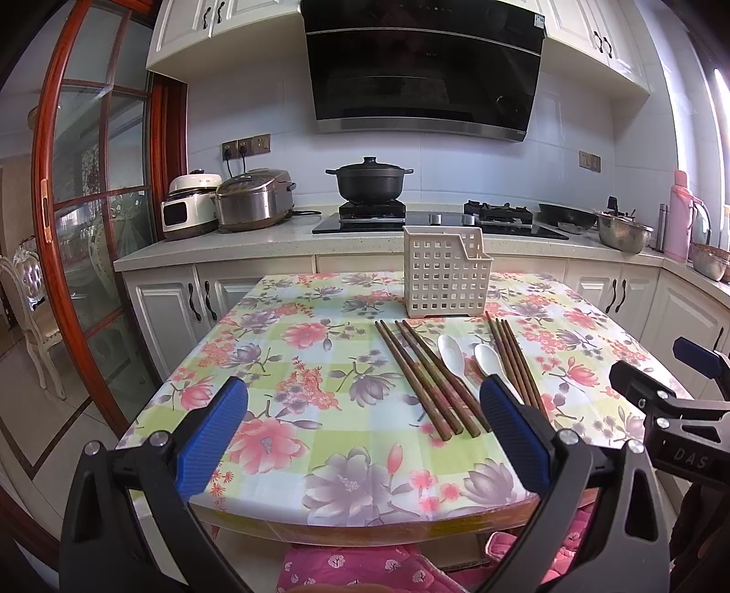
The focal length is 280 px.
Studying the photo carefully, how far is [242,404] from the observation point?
4.11 inches

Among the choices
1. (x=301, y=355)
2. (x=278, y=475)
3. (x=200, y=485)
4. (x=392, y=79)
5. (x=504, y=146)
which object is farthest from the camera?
(x=504, y=146)

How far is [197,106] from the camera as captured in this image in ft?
3.261

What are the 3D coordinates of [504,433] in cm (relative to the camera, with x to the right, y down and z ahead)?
(5.0, 4.8, 8.4)

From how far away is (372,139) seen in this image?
3.554 feet

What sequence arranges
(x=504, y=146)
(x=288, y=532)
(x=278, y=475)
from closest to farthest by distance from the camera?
(x=288, y=532), (x=278, y=475), (x=504, y=146)

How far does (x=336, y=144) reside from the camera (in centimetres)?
109.7

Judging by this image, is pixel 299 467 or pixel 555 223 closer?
pixel 299 467

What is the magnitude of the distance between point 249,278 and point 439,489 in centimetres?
70.5

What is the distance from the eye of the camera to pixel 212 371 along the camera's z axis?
35.3cm

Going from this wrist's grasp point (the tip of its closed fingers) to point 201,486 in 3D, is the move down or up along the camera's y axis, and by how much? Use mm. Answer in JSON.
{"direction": "down", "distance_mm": 23}

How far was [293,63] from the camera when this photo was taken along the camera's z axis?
923mm

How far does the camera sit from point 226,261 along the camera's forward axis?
2.369 feet

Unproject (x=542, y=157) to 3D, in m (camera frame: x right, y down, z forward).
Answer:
(0.875, -0.701, 1.046)

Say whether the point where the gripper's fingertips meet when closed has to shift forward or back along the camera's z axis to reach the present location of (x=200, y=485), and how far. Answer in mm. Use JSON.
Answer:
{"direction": "back", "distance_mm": 69}

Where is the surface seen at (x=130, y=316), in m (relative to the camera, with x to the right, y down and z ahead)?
(-1.081, 0.077, 0.971)

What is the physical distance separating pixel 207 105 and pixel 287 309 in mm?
1269

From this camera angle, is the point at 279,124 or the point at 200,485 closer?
the point at 200,485

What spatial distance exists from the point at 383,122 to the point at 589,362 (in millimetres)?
1068

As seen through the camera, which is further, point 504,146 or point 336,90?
point 504,146

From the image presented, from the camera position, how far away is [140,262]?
0.723 metres

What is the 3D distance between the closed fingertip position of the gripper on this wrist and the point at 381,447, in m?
0.156

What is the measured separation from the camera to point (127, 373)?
1.078 meters

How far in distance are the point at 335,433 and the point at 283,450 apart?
5.5cm

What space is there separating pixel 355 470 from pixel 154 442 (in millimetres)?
203

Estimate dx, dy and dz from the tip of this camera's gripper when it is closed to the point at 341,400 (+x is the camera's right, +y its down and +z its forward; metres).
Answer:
(-0.025, 0.080, 0.177)

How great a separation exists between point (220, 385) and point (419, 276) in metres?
0.340
